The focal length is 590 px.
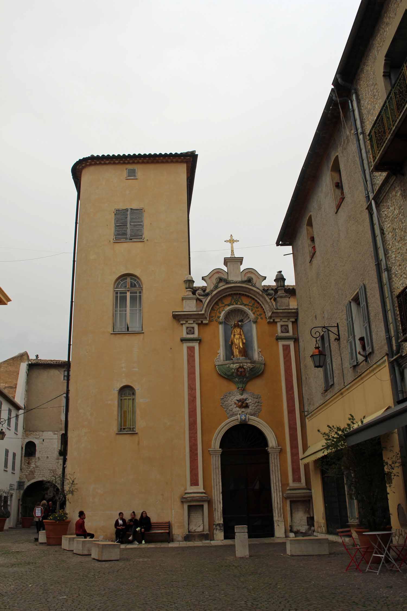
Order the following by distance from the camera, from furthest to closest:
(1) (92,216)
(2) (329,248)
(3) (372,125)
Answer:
(1) (92,216)
(2) (329,248)
(3) (372,125)

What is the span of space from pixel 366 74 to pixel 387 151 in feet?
11.2

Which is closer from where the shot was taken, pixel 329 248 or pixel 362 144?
pixel 362 144

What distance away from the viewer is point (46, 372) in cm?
4184

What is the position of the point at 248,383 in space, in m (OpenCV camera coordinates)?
(1.61, 2.81, 21.17)

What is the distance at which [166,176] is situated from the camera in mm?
24281

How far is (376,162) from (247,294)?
11.6 m

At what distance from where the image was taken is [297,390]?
21.0 meters

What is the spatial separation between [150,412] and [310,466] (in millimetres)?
5763

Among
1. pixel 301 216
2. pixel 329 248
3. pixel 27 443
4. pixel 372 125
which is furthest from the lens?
pixel 27 443

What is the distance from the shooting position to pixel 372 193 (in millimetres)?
12703

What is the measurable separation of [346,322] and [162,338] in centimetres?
859

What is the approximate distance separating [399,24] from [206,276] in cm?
1265

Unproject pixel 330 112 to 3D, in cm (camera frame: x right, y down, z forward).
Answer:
(322, -490, 1498)

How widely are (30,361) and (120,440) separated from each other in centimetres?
2320

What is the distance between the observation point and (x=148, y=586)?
1012 cm

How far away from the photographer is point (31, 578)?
1130 centimetres

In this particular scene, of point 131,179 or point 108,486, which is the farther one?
point 131,179

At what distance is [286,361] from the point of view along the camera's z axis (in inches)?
844

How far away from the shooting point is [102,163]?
24250 millimetres

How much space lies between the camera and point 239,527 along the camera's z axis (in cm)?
1429

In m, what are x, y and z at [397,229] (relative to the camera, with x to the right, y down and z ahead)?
(3.81, -1.49, 11.58)

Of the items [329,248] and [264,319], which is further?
[264,319]
